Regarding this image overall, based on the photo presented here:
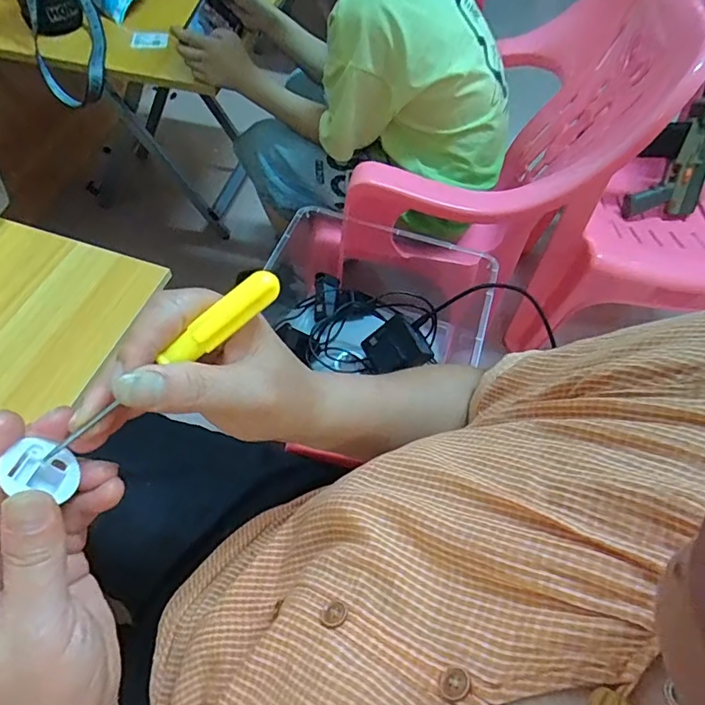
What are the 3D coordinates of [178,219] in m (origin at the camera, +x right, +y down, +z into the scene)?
(-0.504, -0.387, 1.438)

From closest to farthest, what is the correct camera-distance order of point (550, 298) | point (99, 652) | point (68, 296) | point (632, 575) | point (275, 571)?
point (632, 575) → point (99, 652) → point (275, 571) → point (68, 296) → point (550, 298)

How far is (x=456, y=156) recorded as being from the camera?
769 millimetres

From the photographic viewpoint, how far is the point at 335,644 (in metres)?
0.223

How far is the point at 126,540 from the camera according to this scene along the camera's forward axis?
0.449 m

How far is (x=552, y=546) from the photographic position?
0.209 m

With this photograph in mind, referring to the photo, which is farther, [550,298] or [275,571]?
[550,298]

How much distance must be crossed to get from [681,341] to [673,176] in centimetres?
92.4

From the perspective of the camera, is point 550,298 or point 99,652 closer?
point 99,652

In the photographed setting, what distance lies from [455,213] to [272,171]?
36.4cm

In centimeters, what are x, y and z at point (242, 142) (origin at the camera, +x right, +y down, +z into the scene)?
(-19.6, -37.5, 88.3)

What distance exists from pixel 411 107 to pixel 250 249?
2.210 feet

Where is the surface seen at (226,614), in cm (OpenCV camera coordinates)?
(-7.5, 15.6, 29.4)

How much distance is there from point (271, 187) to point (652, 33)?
1.993 feet

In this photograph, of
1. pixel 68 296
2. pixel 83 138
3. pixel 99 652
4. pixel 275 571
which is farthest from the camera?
pixel 83 138

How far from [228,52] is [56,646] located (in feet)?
2.774

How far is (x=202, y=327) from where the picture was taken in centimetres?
23.1

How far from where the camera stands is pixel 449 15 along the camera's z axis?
73.6 cm

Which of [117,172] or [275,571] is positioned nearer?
[275,571]

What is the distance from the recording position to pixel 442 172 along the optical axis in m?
0.788

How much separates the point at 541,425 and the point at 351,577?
0.424 ft

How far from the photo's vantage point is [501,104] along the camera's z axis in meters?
0.755

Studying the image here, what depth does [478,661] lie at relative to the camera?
0.203 m
